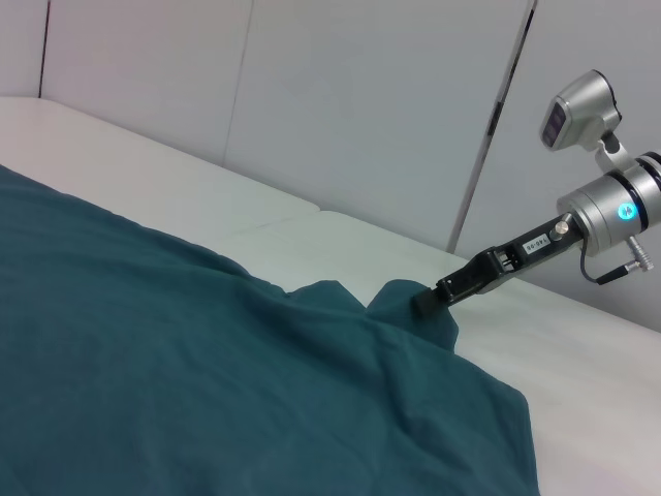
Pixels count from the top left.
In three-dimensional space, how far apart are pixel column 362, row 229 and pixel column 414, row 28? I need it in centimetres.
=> around 26.5 cm
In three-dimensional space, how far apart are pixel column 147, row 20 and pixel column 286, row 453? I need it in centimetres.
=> around 83.8 cm
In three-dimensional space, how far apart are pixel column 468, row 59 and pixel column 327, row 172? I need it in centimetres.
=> around 24.9 cm
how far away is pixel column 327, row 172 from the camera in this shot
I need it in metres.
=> around 0.912 m
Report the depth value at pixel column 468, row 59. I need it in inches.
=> around 30.6 in
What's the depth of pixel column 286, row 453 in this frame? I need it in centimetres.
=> around 36.1 cm
